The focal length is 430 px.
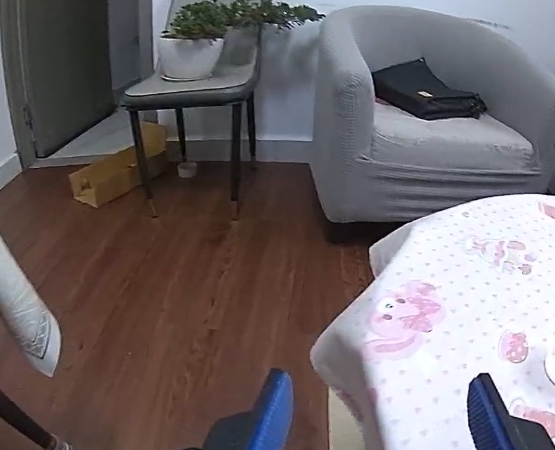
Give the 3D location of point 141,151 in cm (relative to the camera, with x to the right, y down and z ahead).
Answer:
(-45.7, -24.5, 135.2)

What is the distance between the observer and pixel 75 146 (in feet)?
7.06

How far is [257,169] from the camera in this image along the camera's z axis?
5.666 ft

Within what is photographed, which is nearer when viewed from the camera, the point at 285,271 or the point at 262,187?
the point at 285,271

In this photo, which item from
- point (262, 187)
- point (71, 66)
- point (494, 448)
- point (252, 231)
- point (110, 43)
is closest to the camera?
point (494, 448)

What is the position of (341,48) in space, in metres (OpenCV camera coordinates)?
(0.142, -0.451, 1.007)

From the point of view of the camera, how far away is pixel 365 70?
0.93 metres

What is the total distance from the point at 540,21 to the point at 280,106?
110.2 cm

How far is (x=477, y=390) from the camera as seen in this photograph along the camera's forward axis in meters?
0.10

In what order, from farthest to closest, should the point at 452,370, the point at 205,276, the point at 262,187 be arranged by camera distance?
the point at 262,187 → the point at 205,276 → the point at 452,370

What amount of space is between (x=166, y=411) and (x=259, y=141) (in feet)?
3.96

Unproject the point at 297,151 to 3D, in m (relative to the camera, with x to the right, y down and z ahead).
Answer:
(0.078, -0.302, 1.743)

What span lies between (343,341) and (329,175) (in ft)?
2.92

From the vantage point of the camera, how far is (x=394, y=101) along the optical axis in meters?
1.25

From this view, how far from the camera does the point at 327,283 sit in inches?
42.90

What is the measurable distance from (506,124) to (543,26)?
0.60 m

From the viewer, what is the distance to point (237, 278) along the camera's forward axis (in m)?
1.13

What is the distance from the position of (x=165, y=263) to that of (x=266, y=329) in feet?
1.34

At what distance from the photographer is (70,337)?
96.1cm

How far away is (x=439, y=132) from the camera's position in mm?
1053

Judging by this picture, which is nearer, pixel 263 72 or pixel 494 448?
pixel 494 448

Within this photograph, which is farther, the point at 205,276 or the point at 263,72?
the point at 263,72

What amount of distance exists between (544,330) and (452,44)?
4.442ft
